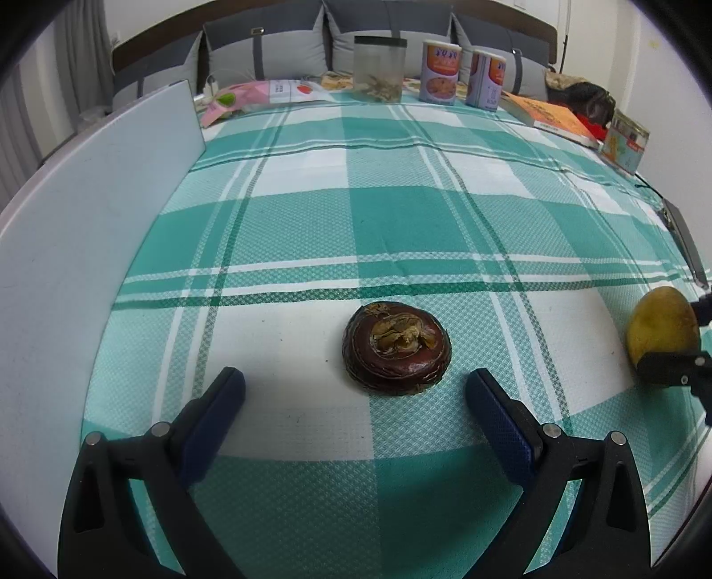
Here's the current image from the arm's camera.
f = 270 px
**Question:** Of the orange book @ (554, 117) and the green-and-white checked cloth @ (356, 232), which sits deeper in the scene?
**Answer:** the orange book

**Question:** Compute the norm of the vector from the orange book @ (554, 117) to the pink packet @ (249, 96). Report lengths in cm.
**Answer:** 57.9 cm

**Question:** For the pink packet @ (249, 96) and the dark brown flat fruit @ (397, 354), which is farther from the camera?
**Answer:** the pink packet

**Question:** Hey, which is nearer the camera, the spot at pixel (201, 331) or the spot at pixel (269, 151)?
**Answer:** the spot at pixel (201, 331)

